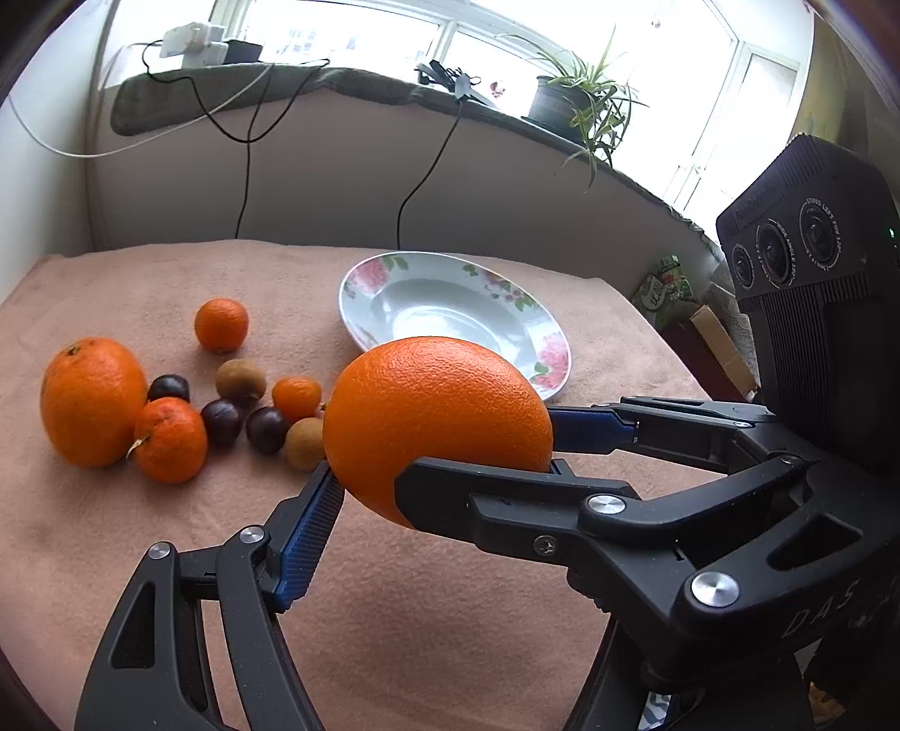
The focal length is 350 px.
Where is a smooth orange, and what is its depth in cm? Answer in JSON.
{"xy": [410, 399], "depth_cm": 8.7}
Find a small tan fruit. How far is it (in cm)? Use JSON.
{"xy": [304, 450], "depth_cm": 15.3}
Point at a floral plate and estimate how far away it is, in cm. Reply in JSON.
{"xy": [398, 295], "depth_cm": 27.7}
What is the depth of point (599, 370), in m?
0.317
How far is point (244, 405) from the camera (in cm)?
17.0
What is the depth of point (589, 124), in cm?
37.3
